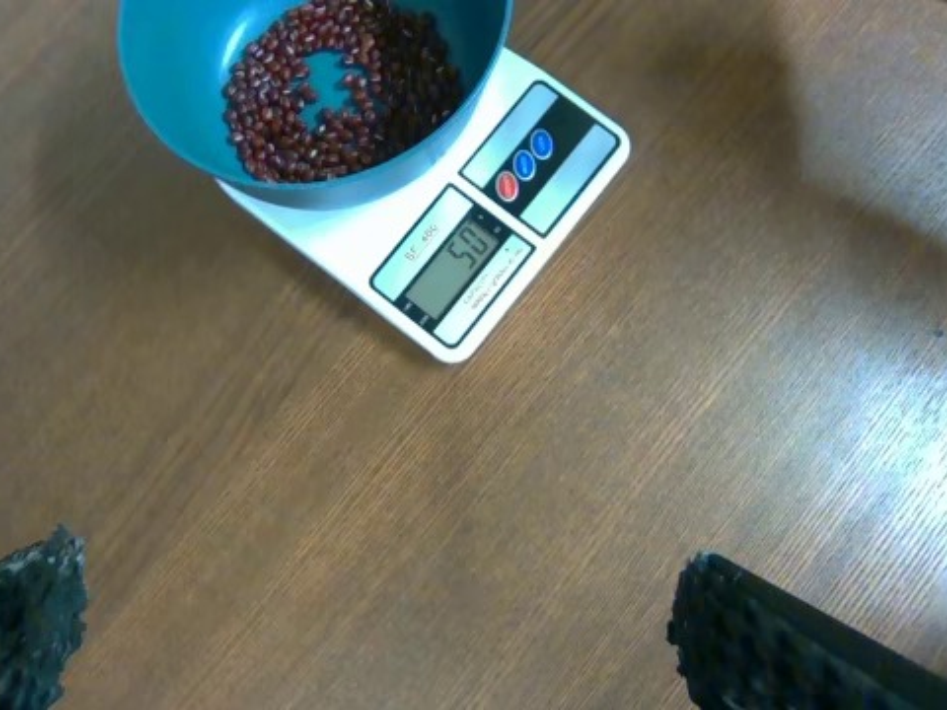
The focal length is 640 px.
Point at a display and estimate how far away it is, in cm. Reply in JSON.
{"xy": [470, 247], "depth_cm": 32.4}
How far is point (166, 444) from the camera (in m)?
0.34
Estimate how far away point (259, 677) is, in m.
0.31
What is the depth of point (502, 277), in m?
0.32
